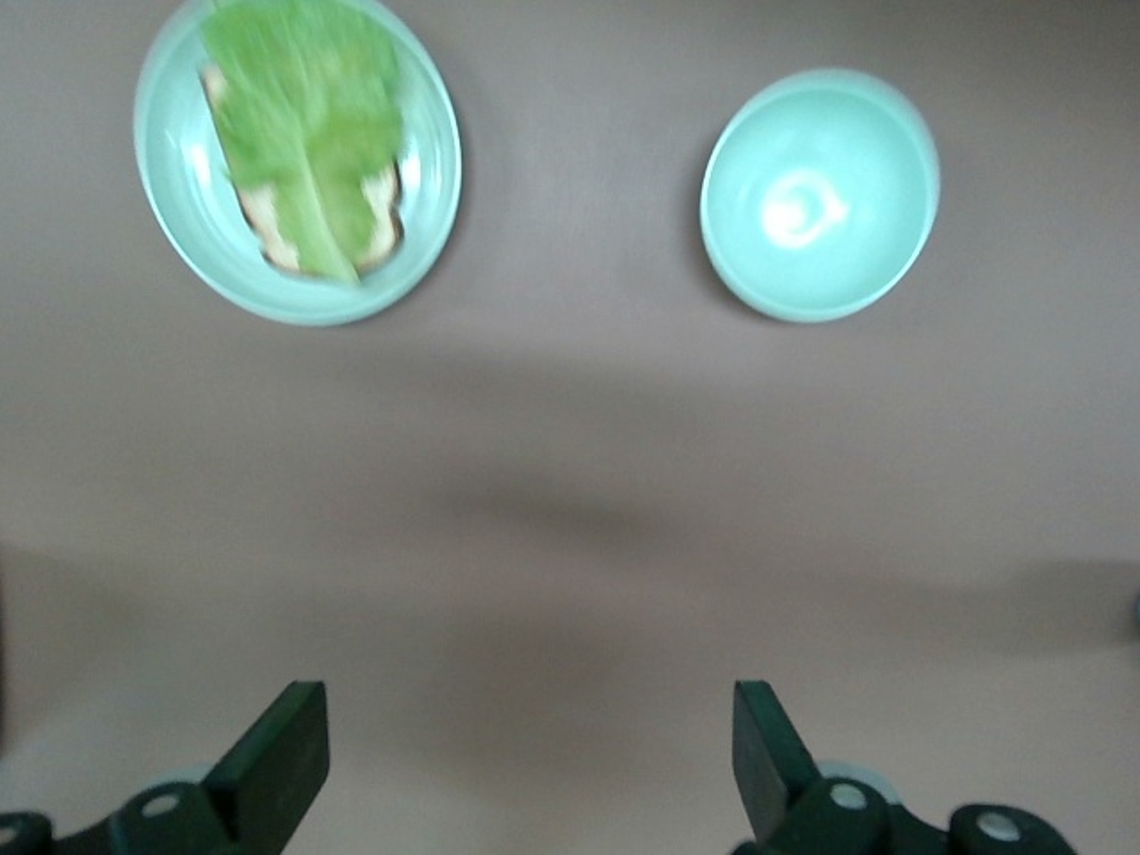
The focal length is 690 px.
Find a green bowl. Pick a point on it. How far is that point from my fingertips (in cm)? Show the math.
Where the fingertips would meet: pixel (532, 696), depth ≈ 16.4 cm
Green bowl: pixel (822, 177), depth ≈ 43.7 cm
Ahead = object depth - fingertip depth = 43.7 - 16.4 = 27.3 cm
Right of the fingertips ≈ 16.7 cm
Down from the fingertips ≈ -22.6 cm
Distance = √(ahead² + right² + down²) = √(27.3² + 16.7² + (-22.6)²) = 39.2 cm
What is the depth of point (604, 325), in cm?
47.0
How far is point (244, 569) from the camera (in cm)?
51.5
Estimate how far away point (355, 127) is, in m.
0.412
